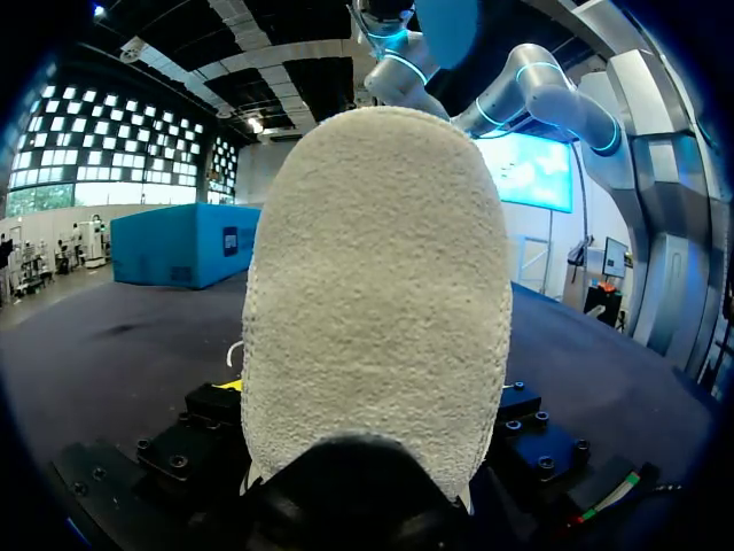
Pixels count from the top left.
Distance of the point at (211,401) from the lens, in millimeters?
60 millimeters
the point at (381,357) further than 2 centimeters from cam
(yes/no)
yes
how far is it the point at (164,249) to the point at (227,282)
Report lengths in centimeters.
13.6 centimeters
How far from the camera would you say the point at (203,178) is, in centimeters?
459.5 centimeters
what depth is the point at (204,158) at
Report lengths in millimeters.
4487 millimeters
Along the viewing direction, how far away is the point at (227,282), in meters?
0.380 meters
